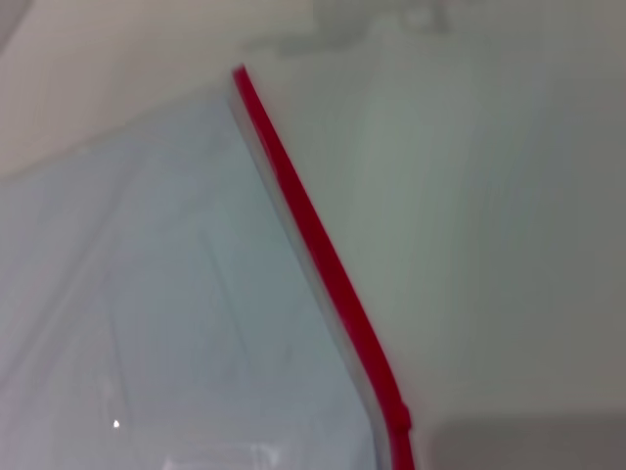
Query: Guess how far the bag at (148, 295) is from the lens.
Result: It's roughly 298 millimetres from the lens.
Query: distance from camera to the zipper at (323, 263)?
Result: I'd say 275 millimetres.
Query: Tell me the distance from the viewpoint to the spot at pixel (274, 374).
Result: Estimated at 258 millimetres.
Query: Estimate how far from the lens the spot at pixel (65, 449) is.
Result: It's 273 millimetres away.
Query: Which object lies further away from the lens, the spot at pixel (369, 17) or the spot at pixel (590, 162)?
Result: The spot at pixel (369, 17), by depth.
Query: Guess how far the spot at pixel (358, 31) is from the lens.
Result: The spot at pixel (358, 31) sits about 342 millimetres away.
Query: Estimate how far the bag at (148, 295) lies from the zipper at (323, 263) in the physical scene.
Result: Just about 91 millimetres.
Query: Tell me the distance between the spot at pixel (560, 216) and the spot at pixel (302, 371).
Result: Straight line: 126 millimetres.
